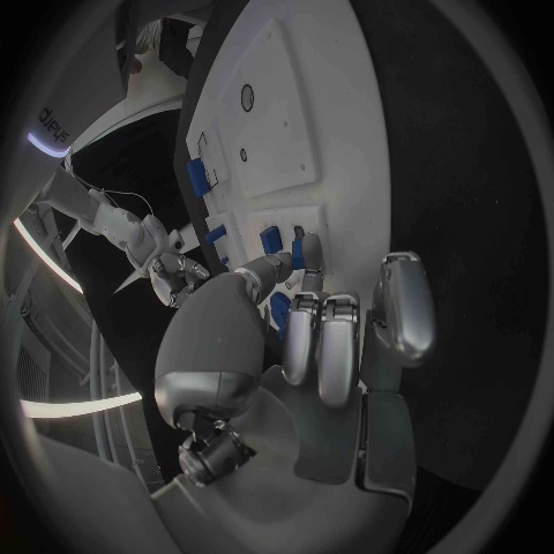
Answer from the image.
what depth is the blue pegs at (268,239) at

15.3 cm.

what depth is the spot at (192,121) at

22.5 cm.

what depth is the spot at (215,172) at

18.9 cm.

what depth is the spot at (327,279) at

14.5 cm.

what depth is the spot at (347,259) at

11.6 cm.

what depth is the spot at (185,134) at

28.7 cm.

